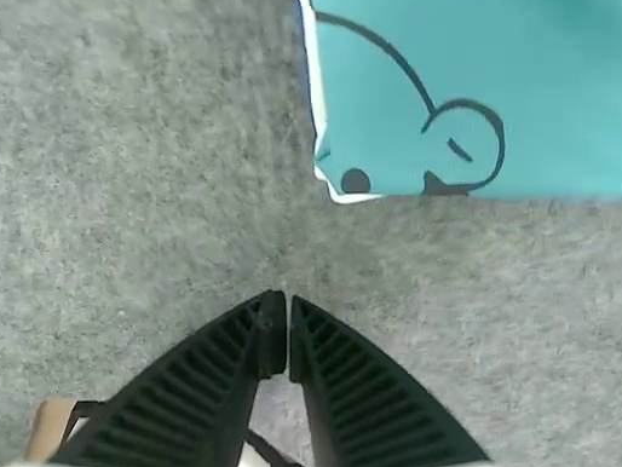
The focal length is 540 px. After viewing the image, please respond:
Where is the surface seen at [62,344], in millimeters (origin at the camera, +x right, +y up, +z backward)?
(-111, -50, -249)

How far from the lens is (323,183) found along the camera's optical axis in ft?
0.739

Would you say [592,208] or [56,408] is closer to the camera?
[592,208]

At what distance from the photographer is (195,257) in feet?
0.772

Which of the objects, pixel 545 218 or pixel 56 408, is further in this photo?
pixel 56 408

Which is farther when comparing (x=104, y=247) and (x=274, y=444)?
(x=274, y=444)

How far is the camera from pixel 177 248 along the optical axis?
23.3cm

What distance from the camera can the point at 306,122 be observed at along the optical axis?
0.215m

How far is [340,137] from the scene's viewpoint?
0.170 meters

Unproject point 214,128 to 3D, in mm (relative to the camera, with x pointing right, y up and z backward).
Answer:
(-38, 42, -216)

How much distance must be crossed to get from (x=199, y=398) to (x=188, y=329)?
6.11 inches

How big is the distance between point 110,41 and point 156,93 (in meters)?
0.024

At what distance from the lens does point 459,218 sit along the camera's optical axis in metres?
0.232

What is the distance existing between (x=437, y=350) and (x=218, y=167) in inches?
5.16

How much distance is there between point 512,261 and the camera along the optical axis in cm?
23.9

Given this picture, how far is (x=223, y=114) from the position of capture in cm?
21.4

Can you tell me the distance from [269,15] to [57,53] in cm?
8.1

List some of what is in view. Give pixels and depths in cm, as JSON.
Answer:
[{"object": "teal shirt", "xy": [506, 38], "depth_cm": 15.8}]
